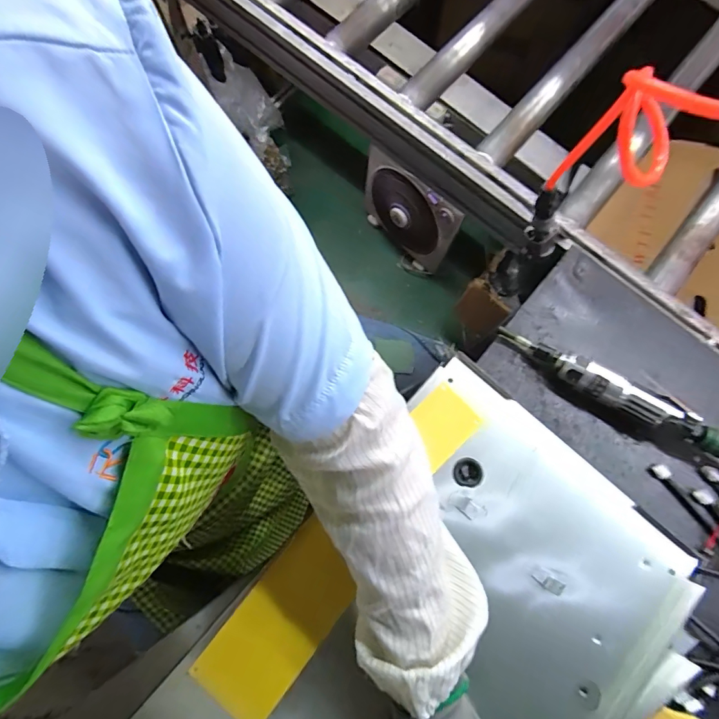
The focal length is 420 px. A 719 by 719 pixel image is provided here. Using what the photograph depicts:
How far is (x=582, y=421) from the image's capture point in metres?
0.483

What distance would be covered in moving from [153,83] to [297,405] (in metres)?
0.166

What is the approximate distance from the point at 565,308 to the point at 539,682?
1.288ft

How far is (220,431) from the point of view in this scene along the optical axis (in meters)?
0.273

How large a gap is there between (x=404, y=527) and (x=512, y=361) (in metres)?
0.279

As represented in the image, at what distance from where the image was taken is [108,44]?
0.151 m

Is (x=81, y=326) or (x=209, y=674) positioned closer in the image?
(x=81, y=326)

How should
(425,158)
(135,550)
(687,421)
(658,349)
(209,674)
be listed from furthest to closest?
(425,158)
(658,349)
(687,421)
(209,674)
(135,550)

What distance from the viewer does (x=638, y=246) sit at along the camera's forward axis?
0.742 m

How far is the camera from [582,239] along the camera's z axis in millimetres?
547

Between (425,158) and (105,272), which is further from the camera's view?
(425,158)

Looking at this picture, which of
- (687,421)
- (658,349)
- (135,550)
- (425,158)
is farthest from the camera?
(425,158)

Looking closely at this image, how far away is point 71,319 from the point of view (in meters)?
0.171

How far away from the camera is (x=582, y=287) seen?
0.525 metres

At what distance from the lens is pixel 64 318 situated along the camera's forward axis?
0.169 meters

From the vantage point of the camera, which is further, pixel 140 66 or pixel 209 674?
pixel 209 674

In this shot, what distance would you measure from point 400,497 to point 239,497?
29.7 cm

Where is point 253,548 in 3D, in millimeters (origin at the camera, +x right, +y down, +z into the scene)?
(-154, 276, 627)

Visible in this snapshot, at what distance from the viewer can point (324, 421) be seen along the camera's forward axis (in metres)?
0.262

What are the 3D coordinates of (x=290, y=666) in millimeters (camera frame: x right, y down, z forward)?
(-60, 273, 384)

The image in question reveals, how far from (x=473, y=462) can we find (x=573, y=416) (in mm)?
148

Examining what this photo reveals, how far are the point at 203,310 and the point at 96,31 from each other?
108 millimetres

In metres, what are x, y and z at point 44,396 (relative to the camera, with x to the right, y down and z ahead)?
(-0.134, 0.016, 0.184)
